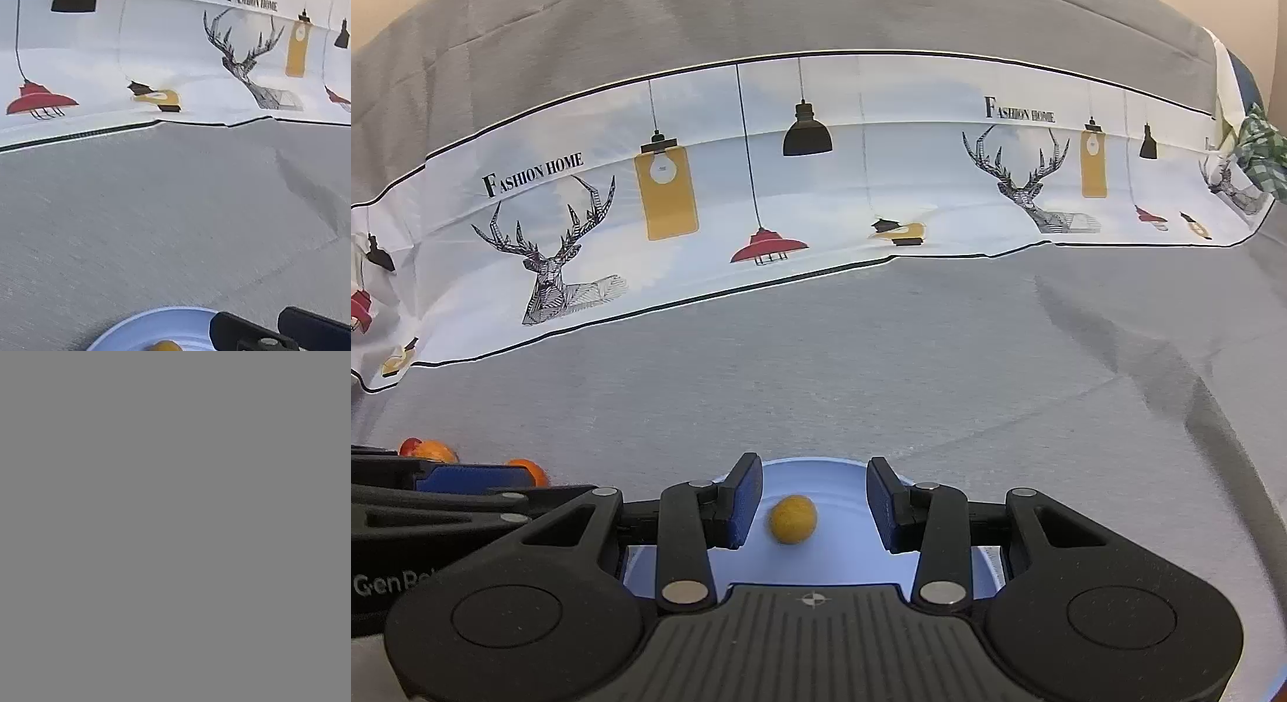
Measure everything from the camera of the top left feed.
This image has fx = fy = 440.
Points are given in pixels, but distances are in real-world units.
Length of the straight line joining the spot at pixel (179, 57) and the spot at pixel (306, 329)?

488 millimetres

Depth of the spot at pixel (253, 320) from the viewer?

349 millimetres

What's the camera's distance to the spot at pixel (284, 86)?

751 millimetres

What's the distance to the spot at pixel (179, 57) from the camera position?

624 millimetres

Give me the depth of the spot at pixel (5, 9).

436 millimetres

